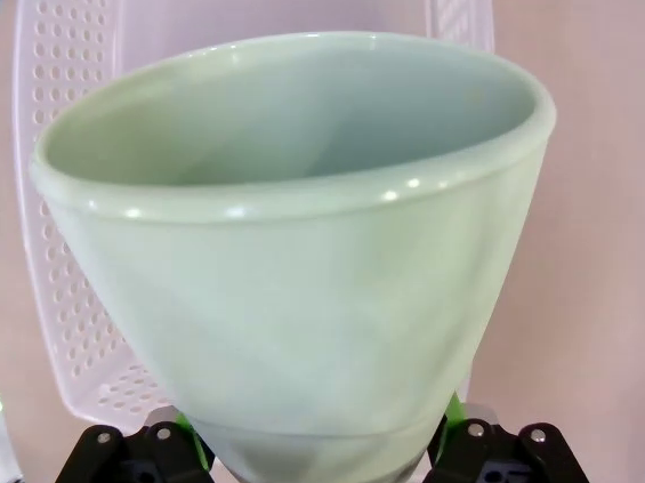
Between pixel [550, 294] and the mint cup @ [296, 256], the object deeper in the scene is pixel [550, 294].
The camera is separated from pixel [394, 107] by 109 millimetres.
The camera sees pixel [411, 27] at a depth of 202 millimetres.
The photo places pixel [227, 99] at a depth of 113 millimetres.
